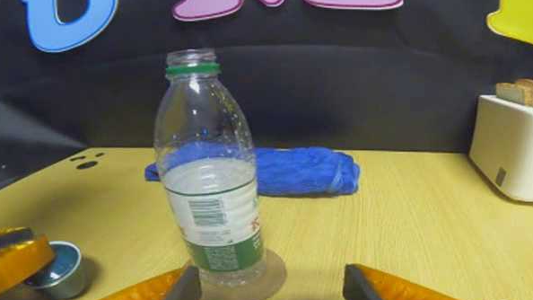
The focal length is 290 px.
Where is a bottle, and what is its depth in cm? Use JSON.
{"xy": [205, 146], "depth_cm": 16.4}
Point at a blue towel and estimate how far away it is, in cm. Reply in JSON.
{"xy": [300, 172], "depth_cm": 41.2}
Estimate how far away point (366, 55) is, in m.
0.453
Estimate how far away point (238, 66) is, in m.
0.499
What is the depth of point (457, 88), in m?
0.445
